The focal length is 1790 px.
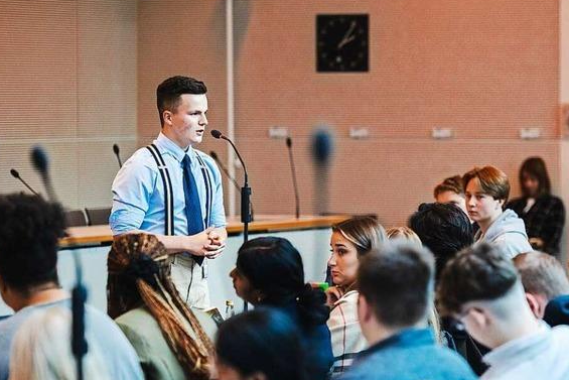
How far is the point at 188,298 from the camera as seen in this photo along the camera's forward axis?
22.5ft

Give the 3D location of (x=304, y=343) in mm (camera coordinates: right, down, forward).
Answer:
(39, 294, 3442)

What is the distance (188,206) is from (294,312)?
2.09m

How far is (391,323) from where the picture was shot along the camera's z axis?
3.66 meters

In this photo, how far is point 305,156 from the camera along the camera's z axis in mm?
14620

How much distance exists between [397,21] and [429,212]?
7.98 meters

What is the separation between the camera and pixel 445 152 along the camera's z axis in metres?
14.3

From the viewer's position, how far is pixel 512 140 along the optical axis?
557 inches

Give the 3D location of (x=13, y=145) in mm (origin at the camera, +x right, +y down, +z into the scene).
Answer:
(-1979, -324, 13083)

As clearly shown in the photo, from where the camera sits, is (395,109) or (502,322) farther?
(395,109)

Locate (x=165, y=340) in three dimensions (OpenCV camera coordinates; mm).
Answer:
(-306, 386, 4607)

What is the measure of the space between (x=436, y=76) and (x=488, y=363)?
34.0 ft

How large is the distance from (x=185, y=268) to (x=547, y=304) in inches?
100

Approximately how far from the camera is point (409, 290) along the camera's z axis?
368 cm

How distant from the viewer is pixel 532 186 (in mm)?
13763

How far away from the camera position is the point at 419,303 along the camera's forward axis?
12.1 feet

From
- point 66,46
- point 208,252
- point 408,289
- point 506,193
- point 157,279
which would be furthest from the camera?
point 66,46

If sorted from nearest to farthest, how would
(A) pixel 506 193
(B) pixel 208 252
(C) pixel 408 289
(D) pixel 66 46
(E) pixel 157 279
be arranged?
(C) pixel 408 289
(E) pixel 157 279
(B) pixel 208 252
(A) pixel 506 193
(D) pixel 66 46

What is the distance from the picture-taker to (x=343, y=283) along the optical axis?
6020 millimetres

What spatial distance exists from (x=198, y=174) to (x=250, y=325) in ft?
12.3

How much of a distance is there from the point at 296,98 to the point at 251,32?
0.66m

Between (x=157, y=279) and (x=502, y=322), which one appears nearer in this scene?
(x=502, y=322)

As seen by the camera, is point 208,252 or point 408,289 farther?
point 208,252
